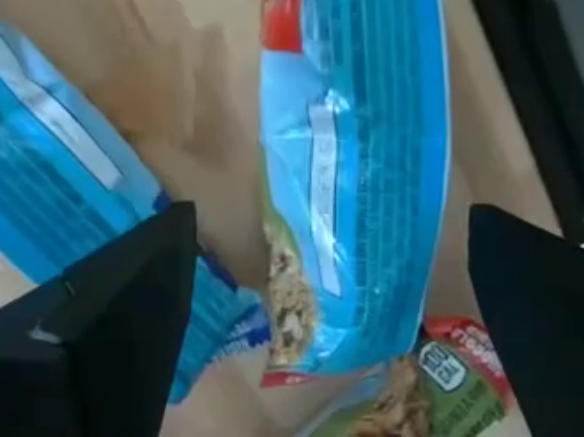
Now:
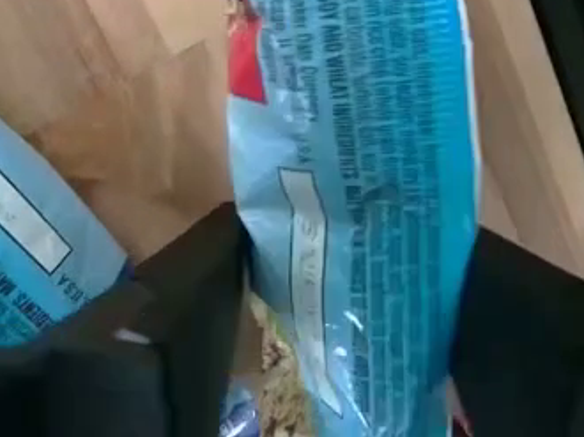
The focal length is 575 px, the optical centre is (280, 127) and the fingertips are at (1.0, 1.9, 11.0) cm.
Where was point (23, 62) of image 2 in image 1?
[82, 36]
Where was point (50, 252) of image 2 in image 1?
[109, 176]
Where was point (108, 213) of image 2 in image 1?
[145, 157]
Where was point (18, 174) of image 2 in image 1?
[83, 116]
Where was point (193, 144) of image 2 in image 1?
[210, 102]
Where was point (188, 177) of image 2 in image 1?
[205, 132]
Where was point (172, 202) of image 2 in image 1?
[194, 150]
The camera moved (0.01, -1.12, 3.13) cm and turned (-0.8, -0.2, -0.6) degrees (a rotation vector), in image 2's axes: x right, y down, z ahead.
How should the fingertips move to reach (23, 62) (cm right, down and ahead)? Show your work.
Same point in image 1: (82, 36)
Lens distortion: small
Corrected for the turn = (82, 36) rotated by (0.8, 0.2, 0.6) degrees = (85, 26)
Parallax in x = 85 - 23 = 62 px
Pixels from centre = 85 - 280 = -195 px
Depth = (focal length × move right - pixels from centre × move ahead) / parallax = (575 × 0.01 - (-195) × 3.13) / 62 = (5.75 - (-610.35)) / 62 = 616.1 / 62 = 9.9 cm
Right of the camera = (x - centre x) × depth / focal length = (23 - 280) × 9.9 / 575 = -4.4 cm
Down from the camera = (y - centre y) × depth / focal length = (62 - 127) × 9.9 / 575 = -1.1 cm
From the fingertips = (right, down, depth) - fingertips = (-4.4, -1.1, 9.9) - (1.0, 1.9, 11.0) = (-5.4, -3.0, -1.1) cm
Is that point where the fingertips would close? no
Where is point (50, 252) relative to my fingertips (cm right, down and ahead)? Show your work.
Same point in image 1: (109, 176)
Lens distortion: small
Corrected for the turn = (109, 176) rotated by (0.8, 0.2, 0.6) degrees = (111, 166)
Parallax in y = 166 - 252 = -86 px
Pixels from centre = 166 - 127 = 39 px
Depth = (focal length × move down - pixels from centre × move ahead) / parallax = (575 × (-1.12) - 39 × 3.13) / (-86) = (-644 - 122.07) / (-86) = -766.07 / (-86) = 8.9 cm
Right of the camera = (x - centre x) × depth / focal length = (50 - 280) × 8.9 / 575 = -3.6 cm
Down from the camera = (y - centre y) × depth / focal length = (252 - 127) × 8.9 / 575 = 1.9 cm
From the fingertips = (right, down, depth) - fingertips = (-3.6, 1.9, 8.9) - (1.0, 1.9, 11.0) = (-4.6, 0.0, -2.1) cm
Is that point where the fingertips would close? maybe
